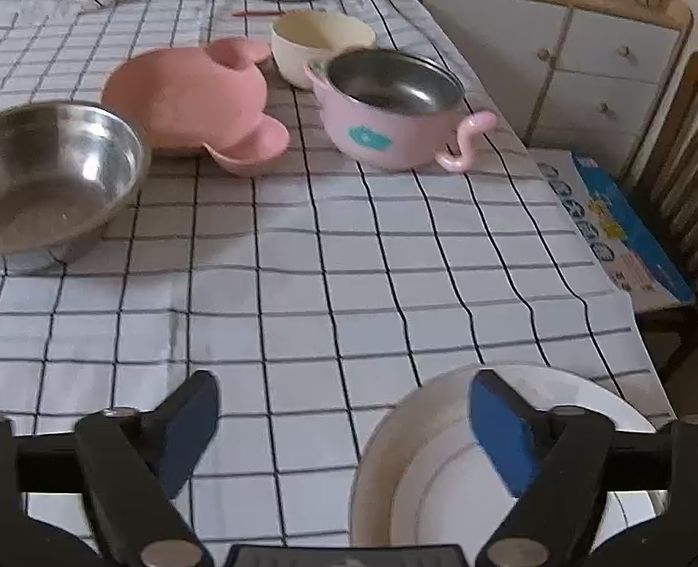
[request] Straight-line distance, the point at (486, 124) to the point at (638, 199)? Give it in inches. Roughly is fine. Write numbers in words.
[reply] Thirty-five inches
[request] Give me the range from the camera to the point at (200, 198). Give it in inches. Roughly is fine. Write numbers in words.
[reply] Eighteen inches
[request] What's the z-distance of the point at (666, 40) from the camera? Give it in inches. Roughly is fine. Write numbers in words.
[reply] Forty-one inches
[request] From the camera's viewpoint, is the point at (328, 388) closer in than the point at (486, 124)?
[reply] Yes
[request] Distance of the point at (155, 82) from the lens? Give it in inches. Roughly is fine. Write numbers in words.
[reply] Twenty-two inches
